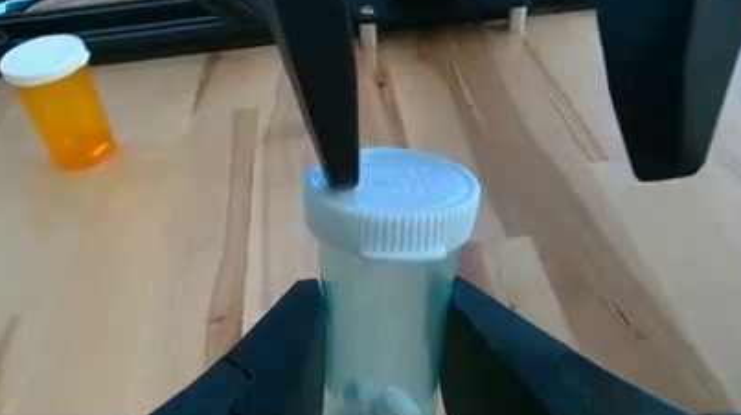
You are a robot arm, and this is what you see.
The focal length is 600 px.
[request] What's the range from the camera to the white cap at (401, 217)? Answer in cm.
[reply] about 8.4 cm
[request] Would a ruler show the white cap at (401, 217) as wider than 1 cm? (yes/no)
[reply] yes
